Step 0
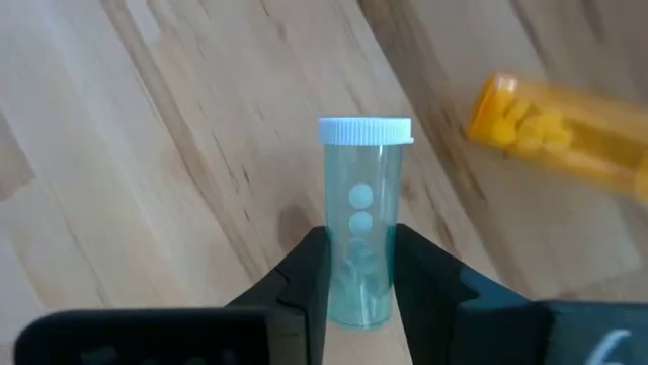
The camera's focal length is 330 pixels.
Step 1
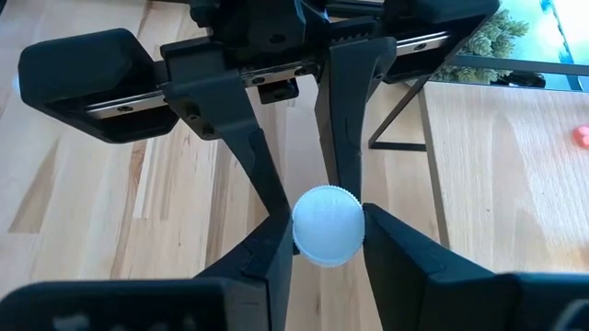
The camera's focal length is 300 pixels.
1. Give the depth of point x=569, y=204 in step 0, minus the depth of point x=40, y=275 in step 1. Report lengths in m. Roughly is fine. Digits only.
-0.20
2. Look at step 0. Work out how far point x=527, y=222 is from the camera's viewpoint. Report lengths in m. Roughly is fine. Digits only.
0.11
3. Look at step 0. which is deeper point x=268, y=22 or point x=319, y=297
point x=268, y=22
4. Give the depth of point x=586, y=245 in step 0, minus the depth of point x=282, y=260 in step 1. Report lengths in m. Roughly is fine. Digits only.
0.03
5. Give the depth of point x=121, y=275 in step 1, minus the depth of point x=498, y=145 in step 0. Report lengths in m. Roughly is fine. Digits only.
0.21
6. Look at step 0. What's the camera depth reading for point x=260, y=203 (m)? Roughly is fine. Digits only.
0.14
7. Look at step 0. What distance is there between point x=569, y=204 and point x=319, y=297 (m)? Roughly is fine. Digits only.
0.09
